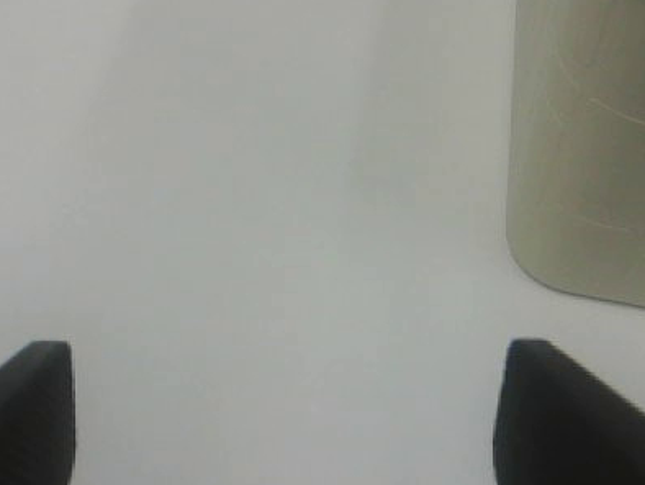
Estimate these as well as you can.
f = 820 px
Order the surface at (126, 194) and the surface at (148, 392) by distance to the camera: which is closest?
In the depth comparison of the surface at (126, 194) and the surface at (148, 392), the closer one is the surface at (148, 392).
Compute the depth of the surface at (311, 474) in camera coordinates.
From the lens, the surface at (311, 474) is about 357 mm away.
Please tell me the depth of the surface at (599, 190) as seen from the camera.
The z-distance from the camera to the surface at (599, 190) is 346 mm.
From this vantage point, how far off is the surface at (248, 318)?
The range from the camera to the surface at (248, 318) is 398 mm.
